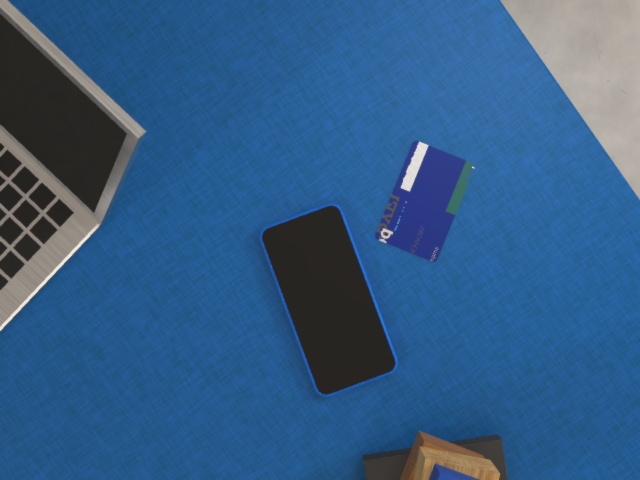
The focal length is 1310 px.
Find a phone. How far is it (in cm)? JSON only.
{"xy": [328, 300], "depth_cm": 104.9}
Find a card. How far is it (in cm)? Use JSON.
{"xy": [424, 201], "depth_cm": 105.6}
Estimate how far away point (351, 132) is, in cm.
105.6
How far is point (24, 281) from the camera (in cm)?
104.5
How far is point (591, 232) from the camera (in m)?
1.057
